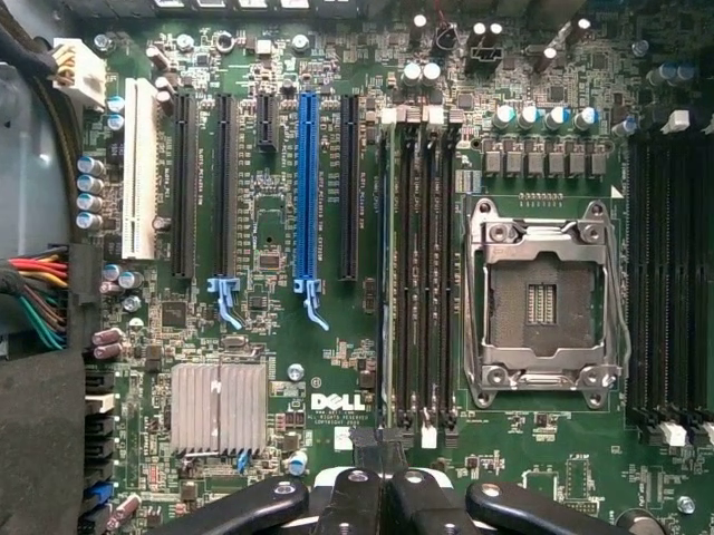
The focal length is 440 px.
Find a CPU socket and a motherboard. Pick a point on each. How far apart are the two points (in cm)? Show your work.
CPU socket: at (539, 294), depth ≈ 21.7 cm
Motherboard: at (415, 222), depth ≈ 21.8 cm
Offset in the image plane ≈ 7.1 cm
Depth offset = 21.8 - 21.7 = 0.1 cm
Total distance = sqrt(offset in the image plane^2 + depth offset^2) = sqrt(7.1^2 + 0.1^2) = 7.1 cm
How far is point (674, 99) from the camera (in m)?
0.22
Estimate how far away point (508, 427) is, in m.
0.22
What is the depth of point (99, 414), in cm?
21.5
